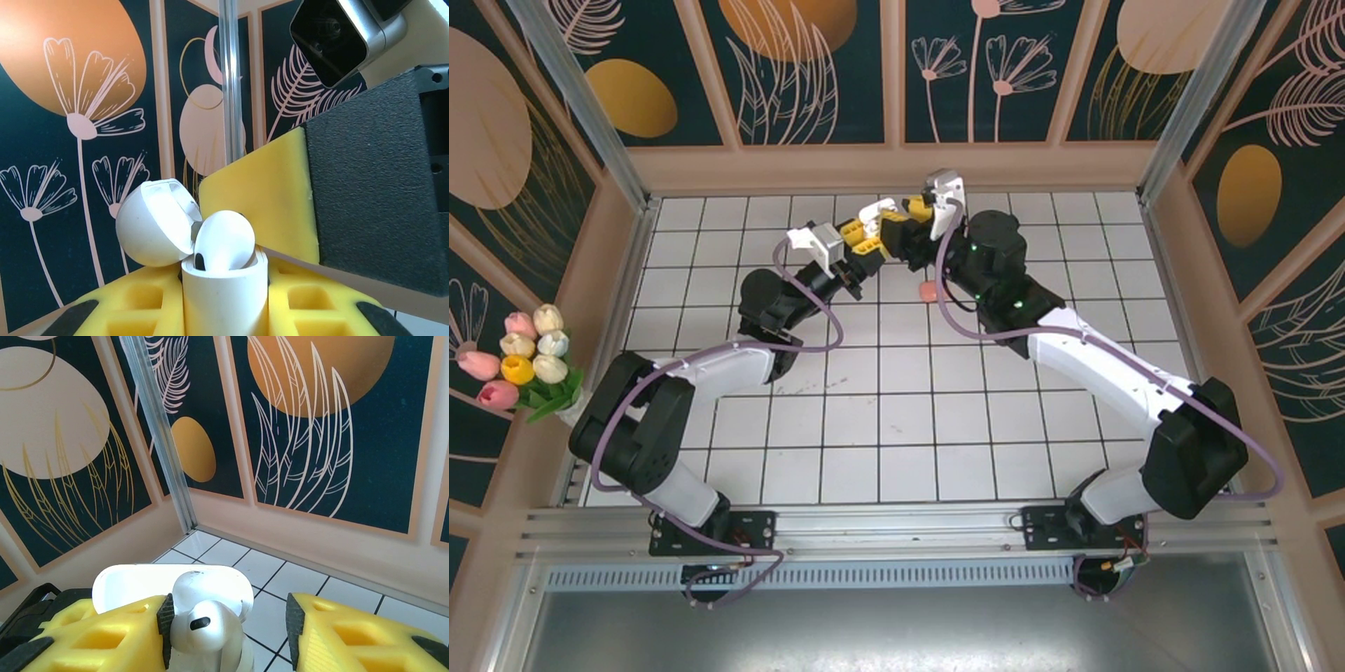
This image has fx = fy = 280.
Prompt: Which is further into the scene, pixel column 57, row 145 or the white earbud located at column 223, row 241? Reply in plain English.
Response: pixel column 57, row 145

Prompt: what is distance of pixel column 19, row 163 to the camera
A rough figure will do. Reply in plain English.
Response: I'd say 40cm.

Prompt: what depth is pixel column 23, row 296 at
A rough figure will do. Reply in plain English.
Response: Somewhere near 41cm.

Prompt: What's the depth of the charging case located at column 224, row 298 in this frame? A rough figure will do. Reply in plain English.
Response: I'd estimate 6cm.

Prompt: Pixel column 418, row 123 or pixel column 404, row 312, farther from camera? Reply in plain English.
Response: Looks like pixel column 404, row 312.

